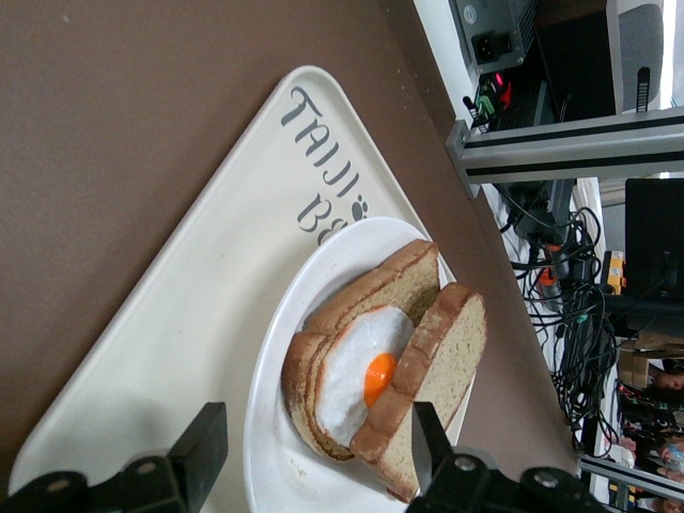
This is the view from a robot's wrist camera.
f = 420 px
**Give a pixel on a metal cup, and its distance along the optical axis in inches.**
I can't find the metal cup in this picture.

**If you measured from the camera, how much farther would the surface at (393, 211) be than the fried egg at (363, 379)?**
3.4 inches

